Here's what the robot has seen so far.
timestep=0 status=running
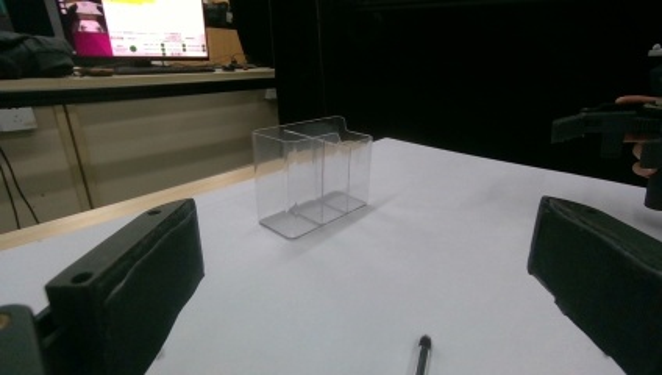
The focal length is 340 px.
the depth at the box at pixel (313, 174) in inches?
13 inches.
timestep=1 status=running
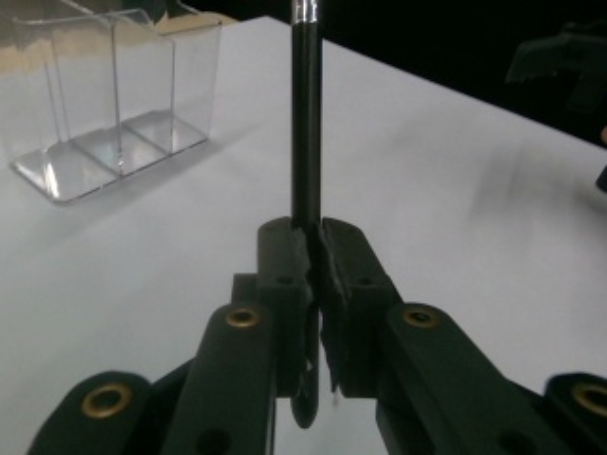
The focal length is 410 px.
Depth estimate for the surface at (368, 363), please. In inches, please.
3 inches.
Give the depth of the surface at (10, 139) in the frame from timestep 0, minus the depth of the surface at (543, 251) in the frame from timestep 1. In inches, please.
30 inches.
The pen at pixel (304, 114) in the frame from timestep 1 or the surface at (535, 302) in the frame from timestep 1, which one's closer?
The pen at pixel (304, 114) in the frame from timestep 1.
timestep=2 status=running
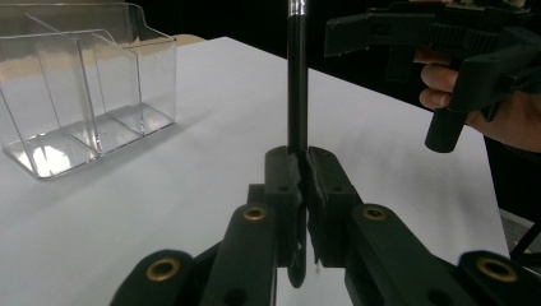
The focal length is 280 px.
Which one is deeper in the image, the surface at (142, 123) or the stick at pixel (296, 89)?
The surface at (142, 123).
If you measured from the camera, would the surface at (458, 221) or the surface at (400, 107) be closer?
The surface at (458, 221).
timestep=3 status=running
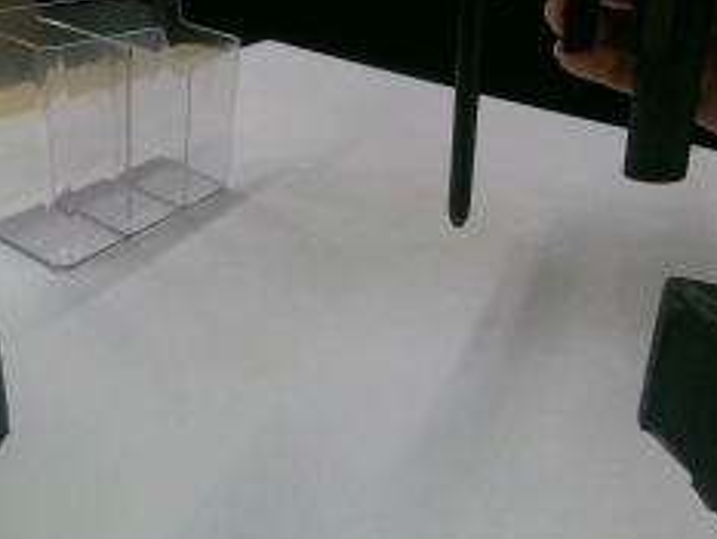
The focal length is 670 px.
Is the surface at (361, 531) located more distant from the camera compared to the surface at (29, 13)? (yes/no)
No.
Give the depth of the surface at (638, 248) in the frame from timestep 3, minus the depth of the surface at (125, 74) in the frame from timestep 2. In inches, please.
8 inches.
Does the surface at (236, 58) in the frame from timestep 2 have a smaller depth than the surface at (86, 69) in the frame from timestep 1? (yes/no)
No.
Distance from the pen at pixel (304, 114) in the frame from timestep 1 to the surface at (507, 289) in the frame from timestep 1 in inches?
9 inches.
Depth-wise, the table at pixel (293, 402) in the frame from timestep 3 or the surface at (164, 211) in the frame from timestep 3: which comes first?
The table at pixel (293, 402) in the frame from timestep 3.
